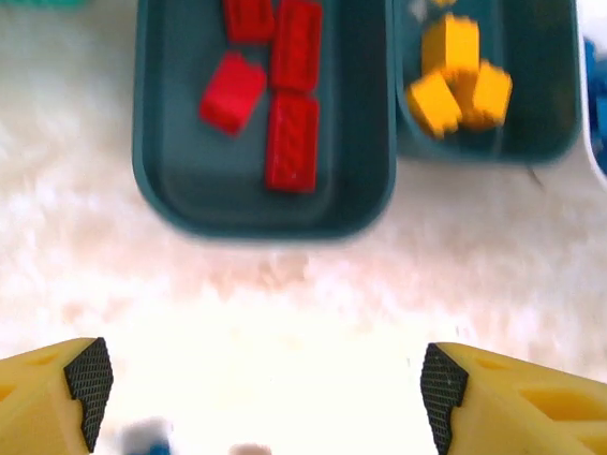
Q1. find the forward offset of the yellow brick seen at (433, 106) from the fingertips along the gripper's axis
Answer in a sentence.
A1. The remaining forward travel before the fingers are even with the yellow brick seen at (433, 106) is 258mm.

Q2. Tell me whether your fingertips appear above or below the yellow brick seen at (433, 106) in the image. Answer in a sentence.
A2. In the image, the fingertips are below the yellow brick seen at (433, 106).

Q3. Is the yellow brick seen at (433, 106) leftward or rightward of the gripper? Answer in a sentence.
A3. To bring the tool in line with the yellow brick seen at (433, 106), nudge it right.

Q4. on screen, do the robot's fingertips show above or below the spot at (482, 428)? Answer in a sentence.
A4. The robot's fingertips appear above the spot at (482, 428) in the photo.

